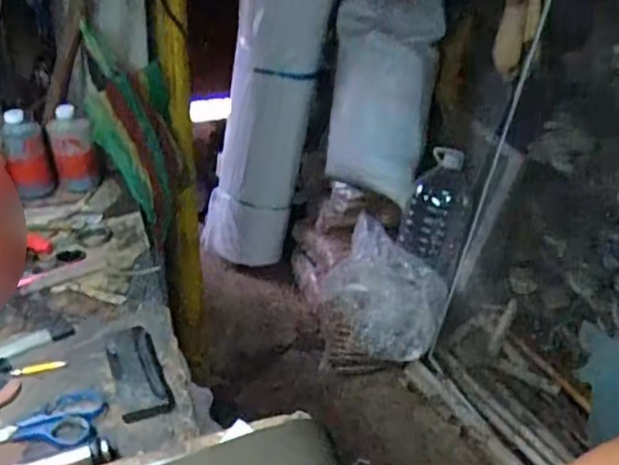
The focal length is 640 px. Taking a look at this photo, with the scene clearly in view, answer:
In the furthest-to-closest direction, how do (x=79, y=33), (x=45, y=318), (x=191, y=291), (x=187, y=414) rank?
(x=191, y=291) > (x=79, y=33) > (x=45, y=318) > (x=187, y=414)

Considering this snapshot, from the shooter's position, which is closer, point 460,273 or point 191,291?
point 191,291

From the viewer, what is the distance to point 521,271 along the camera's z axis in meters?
1.858

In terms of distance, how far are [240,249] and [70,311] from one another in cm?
162.0

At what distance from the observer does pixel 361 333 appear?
5.912ft

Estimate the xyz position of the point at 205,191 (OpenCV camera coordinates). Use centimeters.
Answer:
(-38.7, -15.0, 238.6)

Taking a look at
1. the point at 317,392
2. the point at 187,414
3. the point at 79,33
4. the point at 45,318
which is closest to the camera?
the point at 187,414

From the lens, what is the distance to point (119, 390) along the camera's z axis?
730 millimetres

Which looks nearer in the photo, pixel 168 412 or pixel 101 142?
pixel 168 412

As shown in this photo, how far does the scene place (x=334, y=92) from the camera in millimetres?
2125

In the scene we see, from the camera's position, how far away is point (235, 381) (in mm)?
1757

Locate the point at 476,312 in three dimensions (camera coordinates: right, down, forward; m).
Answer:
(0.487, 0.233, 1.882)

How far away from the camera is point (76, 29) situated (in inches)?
42.97

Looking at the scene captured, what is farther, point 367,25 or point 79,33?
point 367,25

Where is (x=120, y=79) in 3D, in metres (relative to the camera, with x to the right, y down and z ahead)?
(-0.337, -0.272, 1.147)

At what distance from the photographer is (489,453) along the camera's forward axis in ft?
5.569

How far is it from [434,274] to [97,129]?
1.050 m

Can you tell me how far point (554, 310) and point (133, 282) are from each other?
1.387 meters

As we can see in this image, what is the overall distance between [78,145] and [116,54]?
176 mm

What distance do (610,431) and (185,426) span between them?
1347 mm

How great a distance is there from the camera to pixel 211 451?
62.0 centimetres

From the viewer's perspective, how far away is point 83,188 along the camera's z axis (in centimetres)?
114.0

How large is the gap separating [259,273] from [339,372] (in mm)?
511
